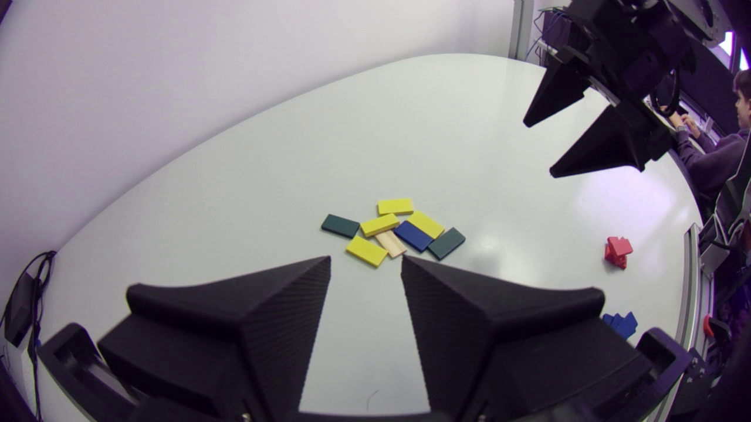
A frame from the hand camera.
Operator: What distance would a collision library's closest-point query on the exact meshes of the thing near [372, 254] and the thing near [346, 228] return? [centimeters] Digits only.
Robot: 0.9
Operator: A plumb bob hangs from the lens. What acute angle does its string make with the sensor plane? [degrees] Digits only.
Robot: 49
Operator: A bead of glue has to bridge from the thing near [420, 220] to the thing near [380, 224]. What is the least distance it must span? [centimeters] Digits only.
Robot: 1.5
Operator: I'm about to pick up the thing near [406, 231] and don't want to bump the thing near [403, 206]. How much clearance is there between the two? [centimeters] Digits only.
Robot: 1.6
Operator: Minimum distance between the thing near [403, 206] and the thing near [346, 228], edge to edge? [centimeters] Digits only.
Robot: 2.9
